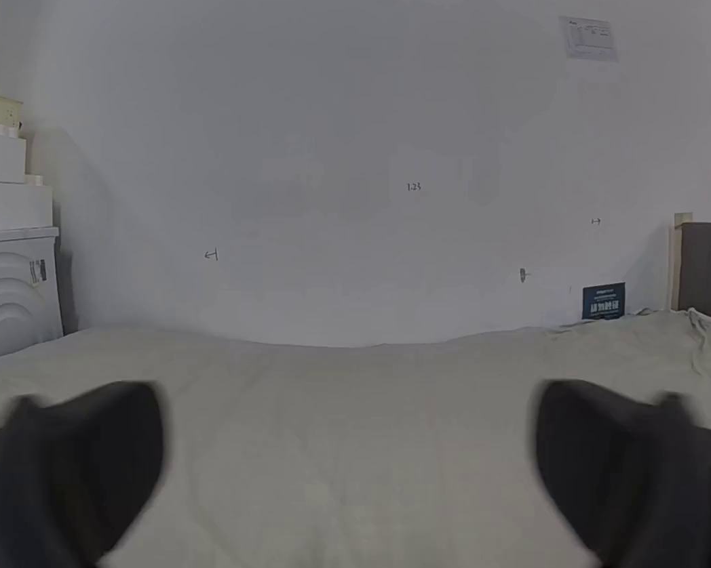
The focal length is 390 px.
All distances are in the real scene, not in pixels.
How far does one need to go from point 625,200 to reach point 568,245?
275 millimetres

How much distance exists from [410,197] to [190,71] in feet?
2.822

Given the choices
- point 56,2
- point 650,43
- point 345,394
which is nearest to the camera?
point 345,394

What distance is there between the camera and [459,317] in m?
1.177

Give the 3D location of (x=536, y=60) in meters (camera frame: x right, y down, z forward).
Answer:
(0.604, -0.701, 1.015)

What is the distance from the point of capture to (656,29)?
0.942 m

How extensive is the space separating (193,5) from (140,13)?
23.9 centimetres

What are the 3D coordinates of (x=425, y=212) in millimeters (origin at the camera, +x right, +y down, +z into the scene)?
(212, -211, 1128)

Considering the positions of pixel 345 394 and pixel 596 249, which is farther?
pixel 596 249

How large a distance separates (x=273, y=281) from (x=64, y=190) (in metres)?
0.932

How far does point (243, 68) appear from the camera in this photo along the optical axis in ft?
3.521

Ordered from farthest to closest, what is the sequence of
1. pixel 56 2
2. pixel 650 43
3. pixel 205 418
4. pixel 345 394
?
1. pixel 56 2
2. pixel 650 43
3. pixel 345 394
4. pixel 205 418

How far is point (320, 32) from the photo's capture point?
1037mm

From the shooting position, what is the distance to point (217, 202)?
1160 millimetres

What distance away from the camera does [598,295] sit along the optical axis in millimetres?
1142

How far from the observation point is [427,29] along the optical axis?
40.05 inches

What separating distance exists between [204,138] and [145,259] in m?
0.470

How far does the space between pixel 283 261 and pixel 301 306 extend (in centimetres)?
15.2

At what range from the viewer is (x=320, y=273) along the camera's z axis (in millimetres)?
1178

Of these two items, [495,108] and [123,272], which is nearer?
[495,108]

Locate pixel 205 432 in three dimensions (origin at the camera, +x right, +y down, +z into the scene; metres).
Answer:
(-0.256, 0.271, 0.623)

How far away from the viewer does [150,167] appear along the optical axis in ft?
3.783
